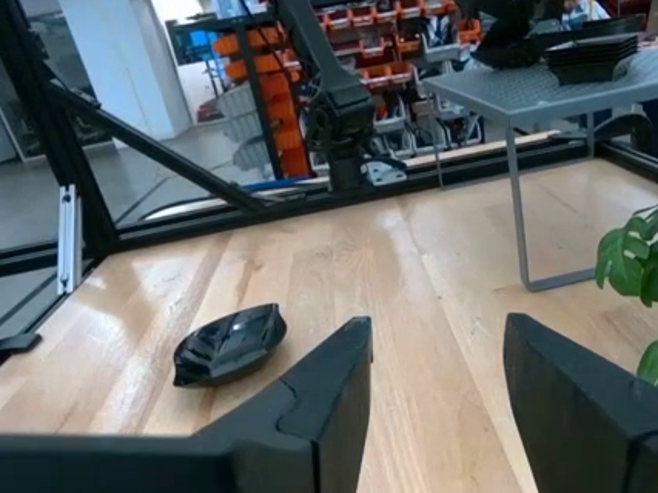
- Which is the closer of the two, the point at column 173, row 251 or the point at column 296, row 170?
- the point at column 173, row 251
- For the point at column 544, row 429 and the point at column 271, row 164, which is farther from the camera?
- the point at column 271, row 164
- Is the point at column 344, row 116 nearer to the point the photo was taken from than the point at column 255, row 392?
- no
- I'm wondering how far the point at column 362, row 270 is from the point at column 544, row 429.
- 44.3 cm
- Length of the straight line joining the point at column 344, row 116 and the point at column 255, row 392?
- 40.2 cm
